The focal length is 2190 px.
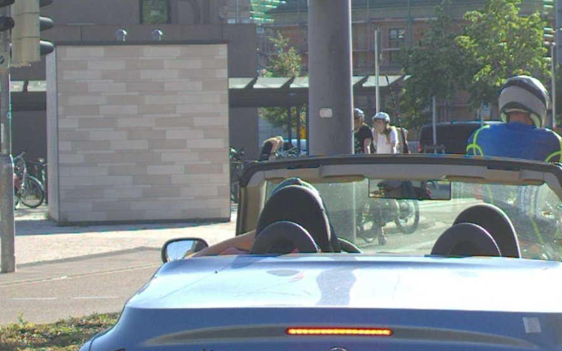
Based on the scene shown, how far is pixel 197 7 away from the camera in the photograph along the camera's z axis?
239 feet

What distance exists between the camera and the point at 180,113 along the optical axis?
1373 inches

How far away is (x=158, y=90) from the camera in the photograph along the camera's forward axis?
34.8 m

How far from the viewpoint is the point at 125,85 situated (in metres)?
34.7

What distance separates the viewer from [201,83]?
3488cm

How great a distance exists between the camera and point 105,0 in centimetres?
7241

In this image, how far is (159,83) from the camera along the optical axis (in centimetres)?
3479
